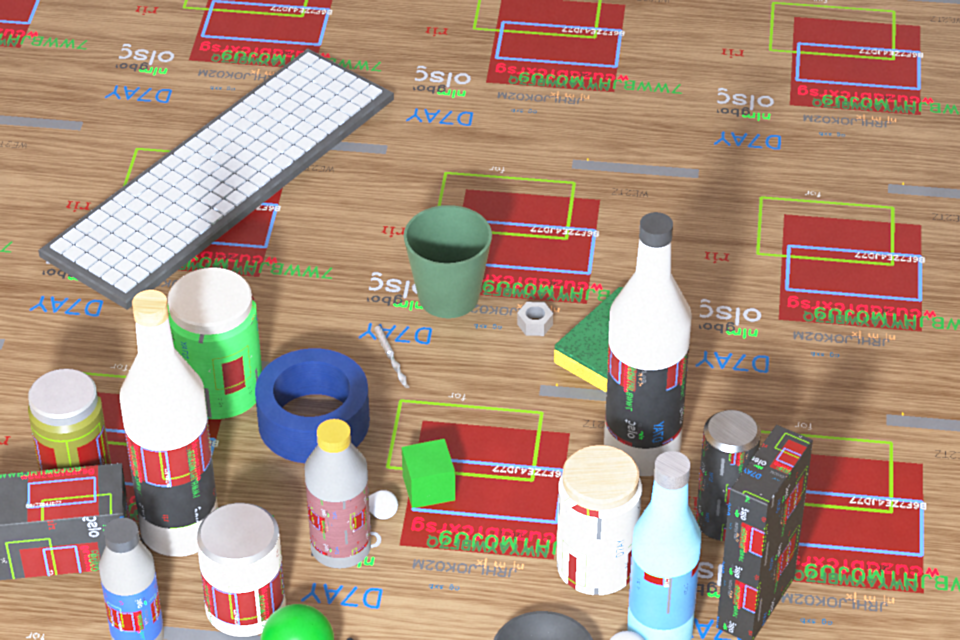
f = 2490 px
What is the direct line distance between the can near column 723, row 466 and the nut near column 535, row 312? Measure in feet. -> 1.2 feet
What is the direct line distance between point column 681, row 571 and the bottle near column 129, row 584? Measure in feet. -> 1.6 feet
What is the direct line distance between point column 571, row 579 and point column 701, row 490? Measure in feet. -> 0.5 feet
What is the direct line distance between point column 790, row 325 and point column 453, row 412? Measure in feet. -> 1.2 feet
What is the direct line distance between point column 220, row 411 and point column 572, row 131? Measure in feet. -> 1.9 feet
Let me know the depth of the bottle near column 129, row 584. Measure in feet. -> 7.2 feet
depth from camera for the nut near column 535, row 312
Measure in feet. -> 8.5 feet
